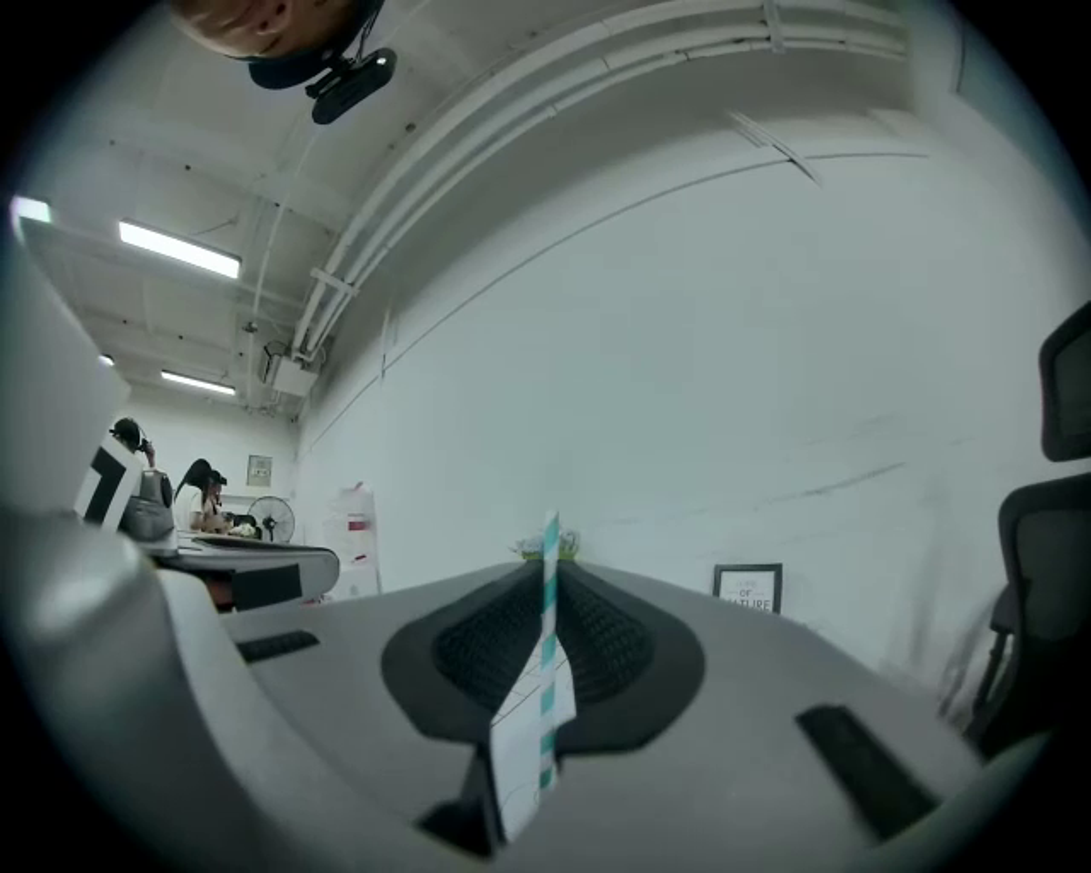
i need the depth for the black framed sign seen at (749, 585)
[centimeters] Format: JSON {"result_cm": 44.1}
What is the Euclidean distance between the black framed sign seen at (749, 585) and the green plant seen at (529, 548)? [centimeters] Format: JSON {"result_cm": 56.9}
